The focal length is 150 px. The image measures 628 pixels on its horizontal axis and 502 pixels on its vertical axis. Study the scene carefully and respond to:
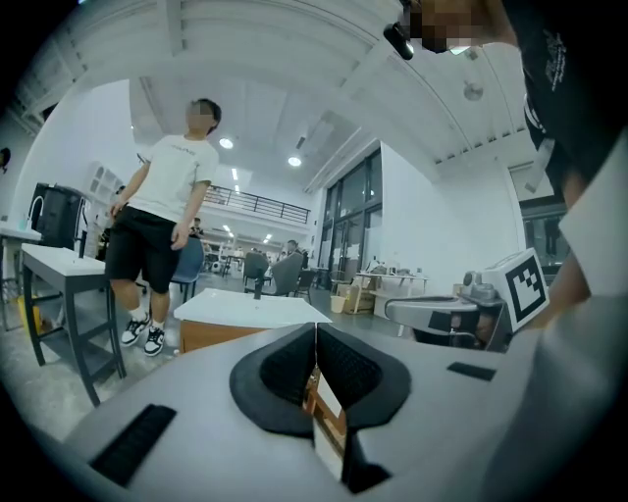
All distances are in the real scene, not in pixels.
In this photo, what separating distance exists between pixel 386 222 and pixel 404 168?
1288 mm

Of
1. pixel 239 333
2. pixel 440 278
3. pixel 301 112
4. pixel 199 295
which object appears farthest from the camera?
pixel 301 112

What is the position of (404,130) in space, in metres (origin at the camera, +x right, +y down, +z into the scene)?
(1.177, -1.576, 1.462)

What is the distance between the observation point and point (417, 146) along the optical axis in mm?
1647

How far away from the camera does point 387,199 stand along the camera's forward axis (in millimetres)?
3073

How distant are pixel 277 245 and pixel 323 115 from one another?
4.963 meters

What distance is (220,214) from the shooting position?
5.307m

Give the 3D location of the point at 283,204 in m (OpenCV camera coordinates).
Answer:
(-1.426, -2.009, 6.276)

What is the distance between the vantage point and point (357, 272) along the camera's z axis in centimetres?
392.4

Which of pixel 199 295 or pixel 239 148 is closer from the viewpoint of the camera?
pixel 199 295

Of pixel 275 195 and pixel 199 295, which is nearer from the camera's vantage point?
pixel 199 295

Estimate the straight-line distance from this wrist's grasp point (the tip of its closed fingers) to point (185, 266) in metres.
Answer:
1.726

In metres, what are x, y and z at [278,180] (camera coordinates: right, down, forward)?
(-1.681, -3.120, 6.211)

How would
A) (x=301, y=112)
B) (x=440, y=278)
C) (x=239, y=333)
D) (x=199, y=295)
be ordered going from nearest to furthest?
(x=239, y=333) < (x=199, y=295) < (x=440, y=278) < (x=301, y=112)

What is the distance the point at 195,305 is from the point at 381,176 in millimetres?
4776

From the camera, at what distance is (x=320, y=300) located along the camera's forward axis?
3.243 meters

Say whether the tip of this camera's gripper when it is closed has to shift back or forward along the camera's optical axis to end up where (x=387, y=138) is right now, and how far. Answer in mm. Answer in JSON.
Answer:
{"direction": "forward", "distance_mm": 1455}

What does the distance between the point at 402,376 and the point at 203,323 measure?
594 mm

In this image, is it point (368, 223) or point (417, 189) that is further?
point (368, 223)

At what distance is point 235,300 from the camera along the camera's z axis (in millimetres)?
687

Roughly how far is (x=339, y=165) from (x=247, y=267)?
5.008 meters

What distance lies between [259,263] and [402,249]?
2.543 m

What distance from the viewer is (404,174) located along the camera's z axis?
106.58 inches

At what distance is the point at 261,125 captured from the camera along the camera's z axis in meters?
3.943

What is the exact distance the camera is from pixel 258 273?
80.2cm

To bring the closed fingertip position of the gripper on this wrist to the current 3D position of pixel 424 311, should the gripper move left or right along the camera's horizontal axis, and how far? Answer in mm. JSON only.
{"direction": "right", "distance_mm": 105}

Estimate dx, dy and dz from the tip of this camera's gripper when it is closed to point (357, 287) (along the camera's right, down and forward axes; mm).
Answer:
(772, 650, 2527)
